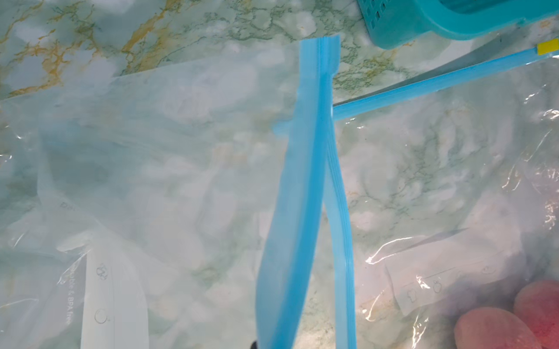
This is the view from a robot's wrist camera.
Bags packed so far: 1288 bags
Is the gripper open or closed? The photo doesn't show enough of the gripper to tell whether it's open or closed.
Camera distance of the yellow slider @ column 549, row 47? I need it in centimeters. approximately 29.7 cm
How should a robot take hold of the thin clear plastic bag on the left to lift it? Pinch it gently by its stiffer blue top edge so the thin film doesn't tear or slip.
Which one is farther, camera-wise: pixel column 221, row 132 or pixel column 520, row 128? pixel column 520, row 128
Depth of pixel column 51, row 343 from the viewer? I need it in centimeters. approximately 21.6 cm
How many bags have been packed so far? So far, 1288 bags have been packed.
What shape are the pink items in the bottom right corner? Rounded
